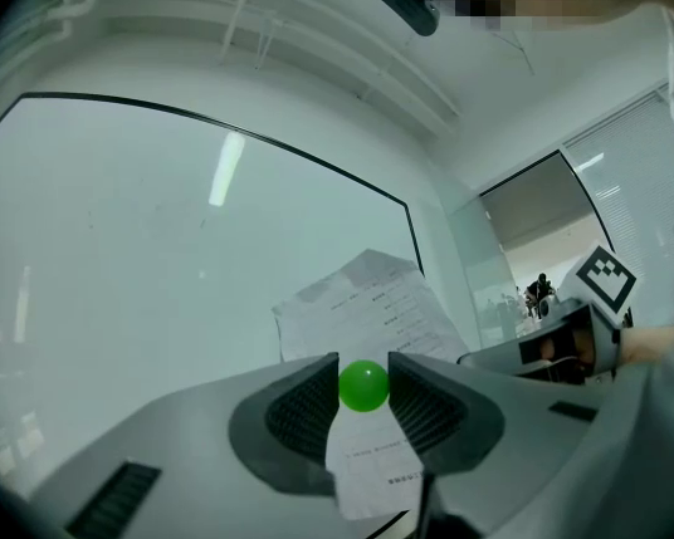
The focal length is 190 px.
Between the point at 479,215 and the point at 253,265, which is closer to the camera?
the point at 253,265

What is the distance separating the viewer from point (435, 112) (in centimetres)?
160.0

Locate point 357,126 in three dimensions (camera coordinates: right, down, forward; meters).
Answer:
(0.140, -1.156, 1.290)

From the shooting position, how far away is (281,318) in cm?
27.1

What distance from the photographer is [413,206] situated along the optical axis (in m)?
1.211

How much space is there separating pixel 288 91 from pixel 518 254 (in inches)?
148.44

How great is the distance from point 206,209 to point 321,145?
95.4 cm

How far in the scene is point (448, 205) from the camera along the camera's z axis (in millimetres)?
1053

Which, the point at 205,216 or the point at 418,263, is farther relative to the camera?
the point at 418,263

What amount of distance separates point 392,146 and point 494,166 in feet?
3.338

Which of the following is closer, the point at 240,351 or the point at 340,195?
the point at 240,351

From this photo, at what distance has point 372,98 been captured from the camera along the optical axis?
1563 mm

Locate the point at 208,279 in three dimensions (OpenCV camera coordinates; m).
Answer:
(-0.174, 0.015, 0.236)

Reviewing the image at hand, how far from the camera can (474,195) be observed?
1.489m

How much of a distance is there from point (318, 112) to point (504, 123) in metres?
1.782

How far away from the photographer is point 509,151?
1.128 meters

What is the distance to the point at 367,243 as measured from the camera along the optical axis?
434 mm

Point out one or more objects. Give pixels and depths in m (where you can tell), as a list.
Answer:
- paper (360,308)
- magnet (362,386): 0.102 m
